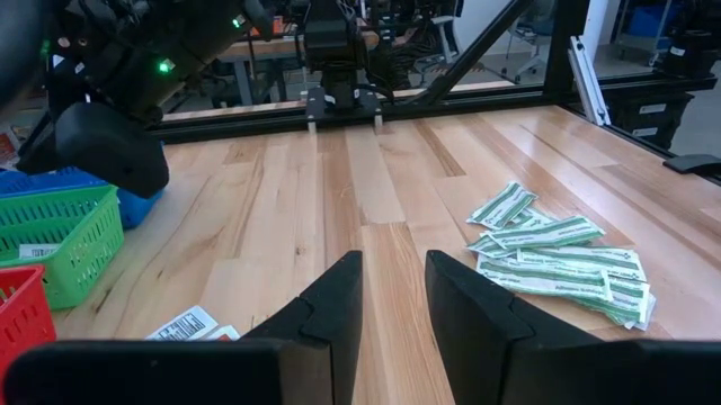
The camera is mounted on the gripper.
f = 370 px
Is the green bin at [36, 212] left or right of the robot hand?
left

how far is the green bin in front of gripper along the direction its pointing
I need it in millimeters. Leave out the unit.
216

